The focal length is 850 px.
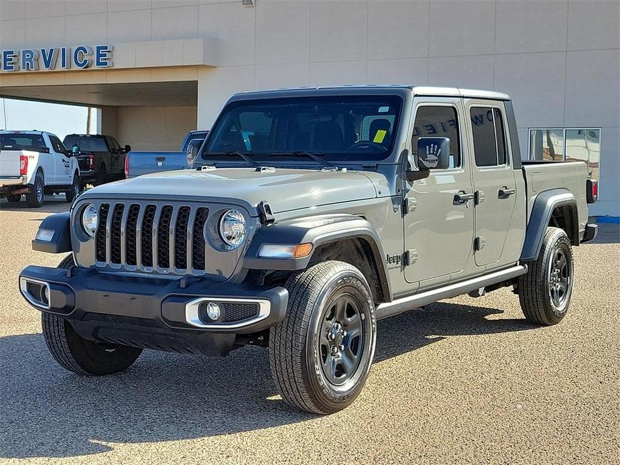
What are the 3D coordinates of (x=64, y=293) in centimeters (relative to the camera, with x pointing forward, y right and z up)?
(493, -143, -36)

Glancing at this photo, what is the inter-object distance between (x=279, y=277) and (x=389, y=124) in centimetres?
156

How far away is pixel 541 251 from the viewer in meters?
7.44

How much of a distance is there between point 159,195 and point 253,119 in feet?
5.61

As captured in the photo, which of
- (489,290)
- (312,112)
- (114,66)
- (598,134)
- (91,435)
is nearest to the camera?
(91,435)

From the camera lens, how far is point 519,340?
708 cm

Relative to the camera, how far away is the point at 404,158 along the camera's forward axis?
19.0ft

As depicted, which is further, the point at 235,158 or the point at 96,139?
the point at 96,139

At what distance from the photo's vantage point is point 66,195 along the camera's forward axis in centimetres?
2445

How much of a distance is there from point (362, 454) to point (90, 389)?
2.07 m

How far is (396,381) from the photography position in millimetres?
5758

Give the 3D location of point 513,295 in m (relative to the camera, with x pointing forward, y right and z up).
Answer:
(9.41, 2.27, -0.70)

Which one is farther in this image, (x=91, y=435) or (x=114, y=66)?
(x=114, y=66)

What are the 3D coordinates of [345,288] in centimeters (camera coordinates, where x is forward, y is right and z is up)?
(502, 21, -33)

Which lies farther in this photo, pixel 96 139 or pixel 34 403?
pixel 96 139

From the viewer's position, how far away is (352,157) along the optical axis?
5.88 m

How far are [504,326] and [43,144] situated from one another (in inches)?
667

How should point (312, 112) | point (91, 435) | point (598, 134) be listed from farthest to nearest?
point (598, 134), point (312, 112), point (91, 435)

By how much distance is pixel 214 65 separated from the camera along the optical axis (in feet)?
82.3

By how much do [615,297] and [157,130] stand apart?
3395 centimetres

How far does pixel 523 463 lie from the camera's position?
4.25m

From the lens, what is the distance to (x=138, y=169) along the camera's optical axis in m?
14.7

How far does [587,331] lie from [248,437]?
3.99 meters
